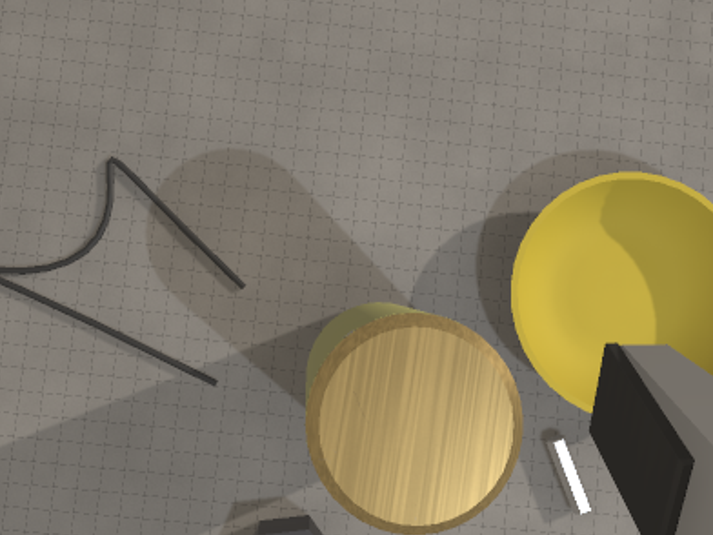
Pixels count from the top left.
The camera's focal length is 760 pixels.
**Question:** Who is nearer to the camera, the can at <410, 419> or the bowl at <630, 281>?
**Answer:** the can

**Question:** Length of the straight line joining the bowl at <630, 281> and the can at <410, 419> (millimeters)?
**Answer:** 172 millimeters

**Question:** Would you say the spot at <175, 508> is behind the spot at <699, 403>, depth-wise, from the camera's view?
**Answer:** yes

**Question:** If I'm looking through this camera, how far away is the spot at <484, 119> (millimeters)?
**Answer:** 356 millimeters

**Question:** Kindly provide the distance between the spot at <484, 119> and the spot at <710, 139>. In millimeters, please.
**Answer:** 108 millimeters

